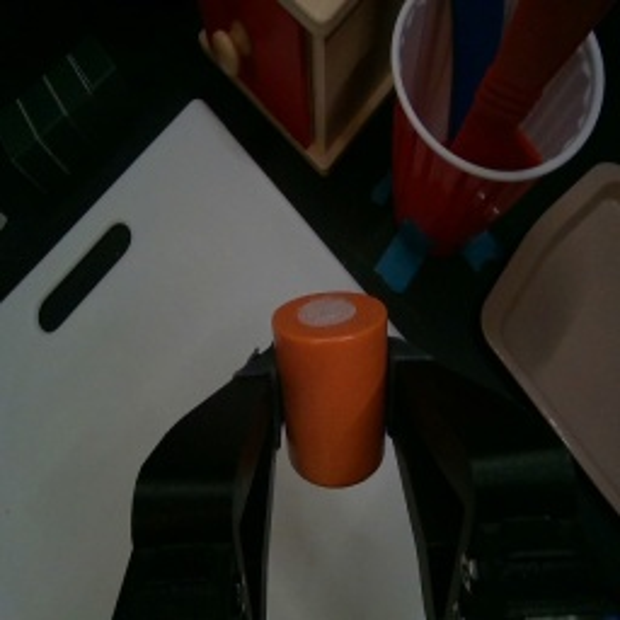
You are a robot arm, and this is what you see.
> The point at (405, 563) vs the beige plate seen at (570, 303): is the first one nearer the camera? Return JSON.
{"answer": true}
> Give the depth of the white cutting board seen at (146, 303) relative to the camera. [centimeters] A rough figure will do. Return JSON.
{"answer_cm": 25}
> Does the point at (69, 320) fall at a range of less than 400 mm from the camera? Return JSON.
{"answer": true}
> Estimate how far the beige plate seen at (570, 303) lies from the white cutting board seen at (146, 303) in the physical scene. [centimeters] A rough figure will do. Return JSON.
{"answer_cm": 29}
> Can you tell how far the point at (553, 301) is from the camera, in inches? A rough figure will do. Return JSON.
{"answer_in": 10}
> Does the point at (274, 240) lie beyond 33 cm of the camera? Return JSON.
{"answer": false}
